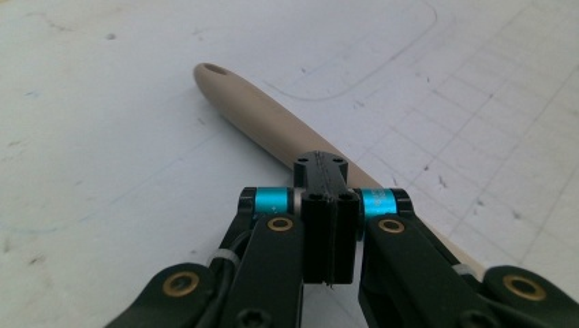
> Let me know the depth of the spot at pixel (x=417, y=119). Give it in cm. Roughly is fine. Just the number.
15
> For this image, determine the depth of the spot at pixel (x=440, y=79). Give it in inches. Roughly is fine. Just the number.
7
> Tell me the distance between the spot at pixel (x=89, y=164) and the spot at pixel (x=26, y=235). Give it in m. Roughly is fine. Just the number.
0.04
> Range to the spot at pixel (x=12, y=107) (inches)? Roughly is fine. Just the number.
6
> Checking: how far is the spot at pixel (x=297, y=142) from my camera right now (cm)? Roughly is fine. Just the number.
10
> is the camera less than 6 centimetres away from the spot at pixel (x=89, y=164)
No.
